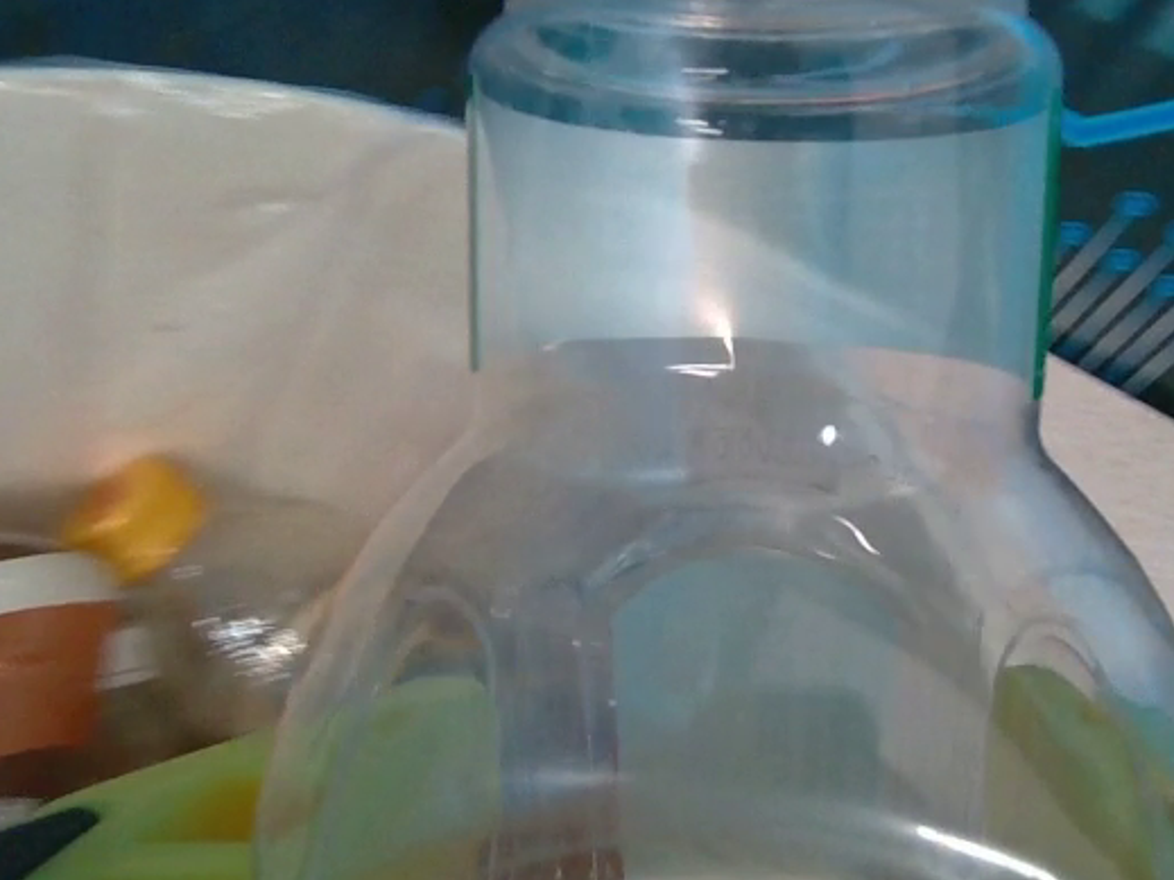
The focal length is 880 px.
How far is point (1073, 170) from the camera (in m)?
0.542
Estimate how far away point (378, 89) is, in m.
0.365
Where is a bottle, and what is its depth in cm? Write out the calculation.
Position in the image: (231, 575)
Edge pixels: (66, 531), (306, 645)
Apparent span = sqrt((306 - 66)^2 + (645 - 531)^2) = 266 px
Real span: about 7.0 cm
Depth = focal length * real span / apparent span = 880 * 7.0 / 266 = 23.2 cm
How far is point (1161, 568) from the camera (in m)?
0.553
